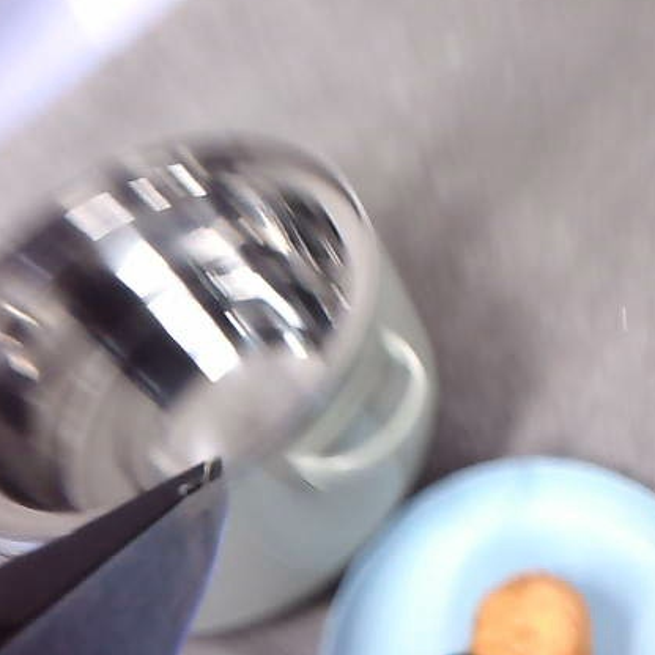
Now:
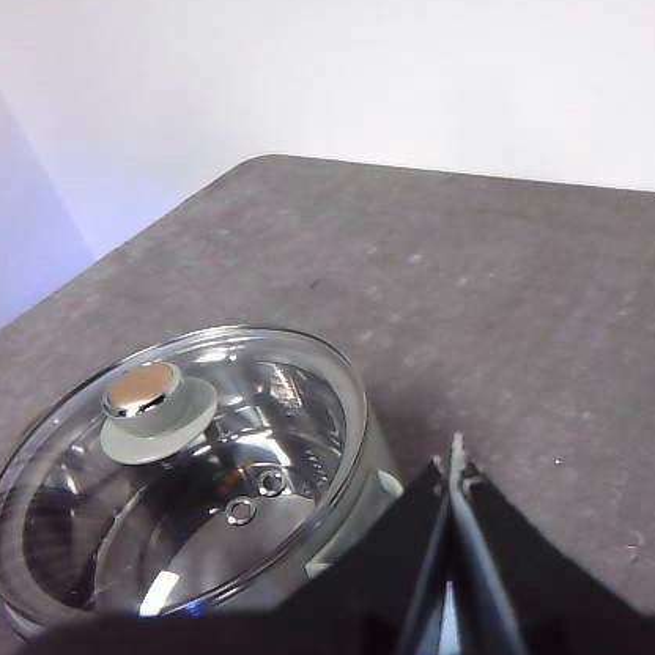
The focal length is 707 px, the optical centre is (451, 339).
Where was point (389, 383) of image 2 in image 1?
[415, 216]
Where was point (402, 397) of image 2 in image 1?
[431, 234]
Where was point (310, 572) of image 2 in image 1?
[296, 475]
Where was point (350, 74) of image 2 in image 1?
out of view
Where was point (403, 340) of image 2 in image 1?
[433, 162]
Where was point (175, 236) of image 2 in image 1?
[164, 37]
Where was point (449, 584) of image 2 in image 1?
on the gripper
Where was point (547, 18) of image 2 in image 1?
out of view
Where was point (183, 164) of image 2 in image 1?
out of view
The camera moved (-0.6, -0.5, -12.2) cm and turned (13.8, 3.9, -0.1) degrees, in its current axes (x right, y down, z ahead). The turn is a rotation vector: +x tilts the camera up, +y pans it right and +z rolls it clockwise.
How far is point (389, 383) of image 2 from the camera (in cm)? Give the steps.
In image 1: (415, 216)
Lens distortion: small
Corrected for the turn = (415, 216) rotated by (-13.8, -3.9, 0.1) degrees = (367, 387)
Shift in x = 367 - 389 = -22 px
Pixels from centre = 367 - 451 = -84 px
Depth = (focal length * move right - pixels from centre * move ahead) / shift = (707 * (-0.6) - (-84) * (-12.2)) / (-22) = (-424.2 - 1024.8) / (-22) = -1449 / (-22) = 65.9 cm
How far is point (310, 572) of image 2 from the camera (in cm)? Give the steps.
In image 1: (296, 475)
Lens distortion: small
Corrected for the turn = (296, 475) rotated by (-13.8, -3.9, 0.1) degrees = (229, 668)
Shift in y = 668 - 572 = 96 px
Pixels from centre = 668 - 339 = 329 px
Depth = (focal length * move down - pixels from centre * move ahead) / shift = (707 * (-0.5) - 329 * (-12.2)) / 96 = (-353.5 - (-4013.8)) / 96 = 3660.3 / 96 = 38.1 cm
